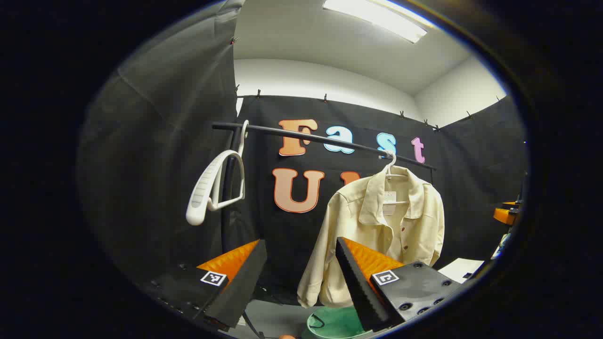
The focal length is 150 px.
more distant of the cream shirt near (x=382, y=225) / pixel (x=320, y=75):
pixel (x=320, y=75)
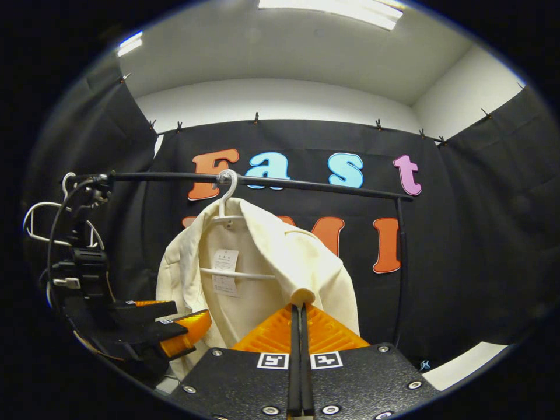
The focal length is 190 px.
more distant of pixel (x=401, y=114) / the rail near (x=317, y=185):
pixel (x=401, y=114)
